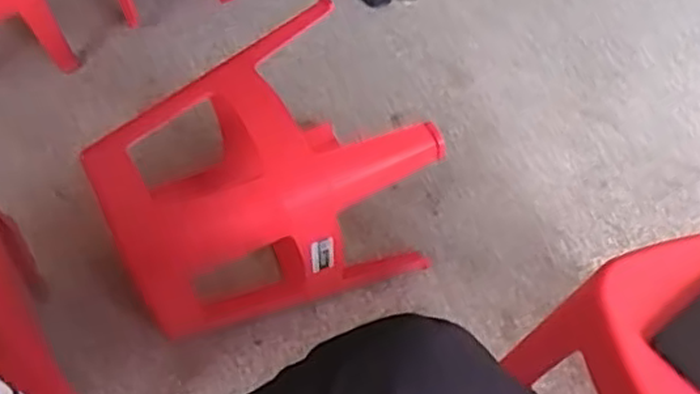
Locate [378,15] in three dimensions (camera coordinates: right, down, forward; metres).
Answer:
(0.066, -0.421, 1.719)

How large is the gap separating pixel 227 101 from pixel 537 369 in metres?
0.641

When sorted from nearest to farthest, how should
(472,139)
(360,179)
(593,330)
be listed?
(593,330), (360,179), (472,139)

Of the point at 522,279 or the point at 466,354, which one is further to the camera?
the point at 522,279

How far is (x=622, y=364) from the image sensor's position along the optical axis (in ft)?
2.468

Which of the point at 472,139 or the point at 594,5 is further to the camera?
the point at 594,5

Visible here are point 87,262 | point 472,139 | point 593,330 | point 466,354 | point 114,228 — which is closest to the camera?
point 466,354

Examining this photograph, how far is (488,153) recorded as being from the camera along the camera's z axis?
1490 millimetres

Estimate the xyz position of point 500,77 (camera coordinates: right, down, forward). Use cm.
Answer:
(32.7, -25.9, 161.8)

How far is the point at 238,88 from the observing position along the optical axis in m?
1.216

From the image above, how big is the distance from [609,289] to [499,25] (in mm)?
1072

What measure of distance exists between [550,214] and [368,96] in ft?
1.527

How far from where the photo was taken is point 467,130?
59.90 inches

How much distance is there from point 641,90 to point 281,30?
0.839m

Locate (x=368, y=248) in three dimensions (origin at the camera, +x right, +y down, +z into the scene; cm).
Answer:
(3.4, 9.6, 138.1)

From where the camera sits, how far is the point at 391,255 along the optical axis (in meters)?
1.347

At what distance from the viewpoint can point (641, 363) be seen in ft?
2.444

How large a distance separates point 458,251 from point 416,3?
64.4 cm

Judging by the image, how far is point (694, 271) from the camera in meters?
0.801

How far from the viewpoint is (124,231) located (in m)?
1.232

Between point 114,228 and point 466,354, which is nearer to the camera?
point 466,354

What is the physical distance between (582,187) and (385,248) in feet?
1.341

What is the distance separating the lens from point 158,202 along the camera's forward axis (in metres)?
1.237
